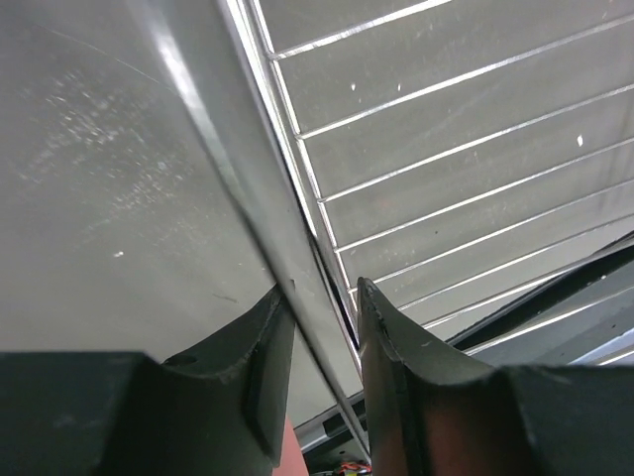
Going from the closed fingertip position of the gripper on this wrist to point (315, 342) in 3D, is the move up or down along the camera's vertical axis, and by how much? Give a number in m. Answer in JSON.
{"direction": "down", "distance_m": 0.052}

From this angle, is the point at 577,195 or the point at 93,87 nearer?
the point at 93,87

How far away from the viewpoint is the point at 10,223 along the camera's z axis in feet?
0.510

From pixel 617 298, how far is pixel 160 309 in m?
0.373

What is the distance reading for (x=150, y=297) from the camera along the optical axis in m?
0.200

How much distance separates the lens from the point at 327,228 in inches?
8.03

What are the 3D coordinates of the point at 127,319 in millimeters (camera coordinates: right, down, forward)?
(-104, 43, 205)

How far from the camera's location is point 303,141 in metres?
0.169

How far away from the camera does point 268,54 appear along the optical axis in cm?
14.3

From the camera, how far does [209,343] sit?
86 millimetres

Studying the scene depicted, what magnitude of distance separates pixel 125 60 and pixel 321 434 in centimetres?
33.7

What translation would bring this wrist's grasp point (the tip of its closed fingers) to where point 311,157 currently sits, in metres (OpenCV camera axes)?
(-0.006, -0.056, 0.026)

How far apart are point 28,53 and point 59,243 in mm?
78

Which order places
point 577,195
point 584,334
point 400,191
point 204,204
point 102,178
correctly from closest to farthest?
point 102,178
point 204,204
point 400,191
point 577,195
point 584,334

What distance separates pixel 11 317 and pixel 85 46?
137mm

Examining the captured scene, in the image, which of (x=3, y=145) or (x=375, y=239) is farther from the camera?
(x=375, y=239)

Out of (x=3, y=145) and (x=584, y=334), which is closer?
(x=3, y=145)

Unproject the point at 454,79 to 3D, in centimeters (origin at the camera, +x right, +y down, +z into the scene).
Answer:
(5.9, -7.0, 17.1)

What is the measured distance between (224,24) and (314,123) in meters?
0.051

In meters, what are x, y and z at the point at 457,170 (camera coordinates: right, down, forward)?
(0.071, -0.036, 0.203)

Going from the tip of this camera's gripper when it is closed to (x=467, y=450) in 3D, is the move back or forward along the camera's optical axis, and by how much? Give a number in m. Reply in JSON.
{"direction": "back", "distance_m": 0.110}

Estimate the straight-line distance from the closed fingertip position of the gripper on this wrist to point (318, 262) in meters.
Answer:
0.068

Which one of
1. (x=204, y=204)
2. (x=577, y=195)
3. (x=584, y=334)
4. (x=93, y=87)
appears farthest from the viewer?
(x=584, y=334)

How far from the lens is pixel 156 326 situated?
0.214 m

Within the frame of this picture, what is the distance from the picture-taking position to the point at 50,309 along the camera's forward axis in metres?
0.187

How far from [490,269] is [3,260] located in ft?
0.901

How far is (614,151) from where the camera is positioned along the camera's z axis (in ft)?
0.746
